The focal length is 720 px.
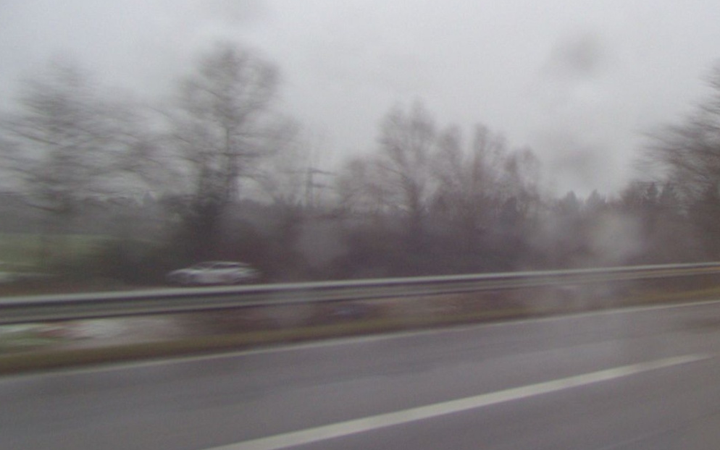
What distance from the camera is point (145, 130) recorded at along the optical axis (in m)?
53.6

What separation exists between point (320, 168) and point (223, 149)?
7516mm

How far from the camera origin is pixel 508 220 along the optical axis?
254ft

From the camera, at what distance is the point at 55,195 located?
4174 cm

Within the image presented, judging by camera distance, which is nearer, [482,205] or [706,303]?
[706,303]

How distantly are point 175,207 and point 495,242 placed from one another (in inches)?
1232

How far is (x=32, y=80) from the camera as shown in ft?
137

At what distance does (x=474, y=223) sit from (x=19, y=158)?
3985 cm

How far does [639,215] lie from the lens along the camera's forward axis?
31.5 m

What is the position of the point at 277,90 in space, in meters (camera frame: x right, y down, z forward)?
(-6.05, -9.62, 54.67)

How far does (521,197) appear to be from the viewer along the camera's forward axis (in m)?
77.7

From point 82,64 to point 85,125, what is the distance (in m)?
5.42

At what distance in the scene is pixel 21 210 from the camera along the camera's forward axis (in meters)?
40.0

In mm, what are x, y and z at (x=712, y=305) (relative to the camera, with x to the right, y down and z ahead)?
(7129, 1583, 13852)

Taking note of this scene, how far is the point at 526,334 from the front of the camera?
10092mm

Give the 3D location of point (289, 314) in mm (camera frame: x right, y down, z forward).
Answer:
(-1424, 1784, 15167)

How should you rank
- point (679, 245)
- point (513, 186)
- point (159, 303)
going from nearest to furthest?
point (159, 303) → point (679, 245) → point (513, 186)

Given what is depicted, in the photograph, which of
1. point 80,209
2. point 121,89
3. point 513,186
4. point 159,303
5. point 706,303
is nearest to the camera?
point 159,303

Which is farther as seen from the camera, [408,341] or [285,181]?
[285,181]

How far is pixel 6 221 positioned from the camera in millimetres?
42610

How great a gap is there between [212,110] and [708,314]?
4168 centimetres

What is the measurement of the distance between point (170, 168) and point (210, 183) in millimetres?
4571

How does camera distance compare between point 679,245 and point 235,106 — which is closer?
point 679,245
